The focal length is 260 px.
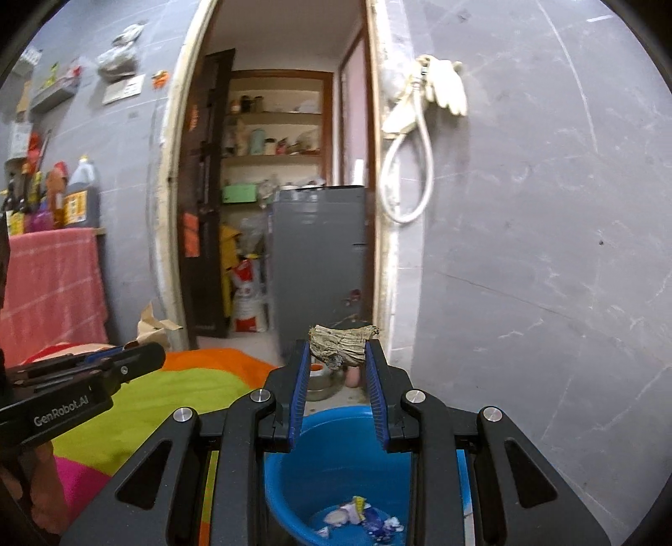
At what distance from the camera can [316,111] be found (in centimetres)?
178.8

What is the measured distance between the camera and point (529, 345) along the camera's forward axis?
0.411m

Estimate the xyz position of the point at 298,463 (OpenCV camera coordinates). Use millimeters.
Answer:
(-52, 275, 314)

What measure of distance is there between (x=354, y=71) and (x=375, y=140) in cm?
112.2

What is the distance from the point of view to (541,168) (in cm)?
34.7

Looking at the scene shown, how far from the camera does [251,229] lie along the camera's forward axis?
1.659 m

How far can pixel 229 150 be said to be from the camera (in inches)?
66.70

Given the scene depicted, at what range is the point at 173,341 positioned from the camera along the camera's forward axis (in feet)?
2.327

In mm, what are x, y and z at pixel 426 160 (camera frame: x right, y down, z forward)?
(268, -346, 653)

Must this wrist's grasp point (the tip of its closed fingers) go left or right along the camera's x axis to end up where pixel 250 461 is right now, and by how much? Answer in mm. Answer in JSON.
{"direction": "left", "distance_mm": 22}

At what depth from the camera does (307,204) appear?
1088 millimetres

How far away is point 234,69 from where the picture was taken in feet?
4.823

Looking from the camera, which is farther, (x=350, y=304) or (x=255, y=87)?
(x=255, y=87)

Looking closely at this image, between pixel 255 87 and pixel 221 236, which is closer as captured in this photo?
pixel 221 236

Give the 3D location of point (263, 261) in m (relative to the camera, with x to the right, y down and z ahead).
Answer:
(-0.470, -0.128, 1.678)

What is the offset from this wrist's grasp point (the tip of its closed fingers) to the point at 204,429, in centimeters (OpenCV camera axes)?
(-4.2, 1.1, -6.5)

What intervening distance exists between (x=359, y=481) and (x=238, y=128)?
7.142ft

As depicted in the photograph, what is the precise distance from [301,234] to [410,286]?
1.720 ft

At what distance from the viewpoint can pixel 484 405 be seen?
52.4 cm

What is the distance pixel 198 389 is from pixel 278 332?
0.919 m

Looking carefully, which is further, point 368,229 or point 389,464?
point 368,229

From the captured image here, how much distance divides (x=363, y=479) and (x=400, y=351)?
56.2cm

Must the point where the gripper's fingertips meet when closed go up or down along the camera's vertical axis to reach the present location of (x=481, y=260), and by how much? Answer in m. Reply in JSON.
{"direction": "up", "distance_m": 0.086}

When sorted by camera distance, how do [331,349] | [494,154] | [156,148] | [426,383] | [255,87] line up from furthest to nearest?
[255,87] → [426,383] → [156,148] → [494,154] → [331,349]

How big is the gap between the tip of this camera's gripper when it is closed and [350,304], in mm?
1015

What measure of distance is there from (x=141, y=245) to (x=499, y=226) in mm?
969

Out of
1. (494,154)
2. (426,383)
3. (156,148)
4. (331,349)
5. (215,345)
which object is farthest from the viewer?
(215,345)
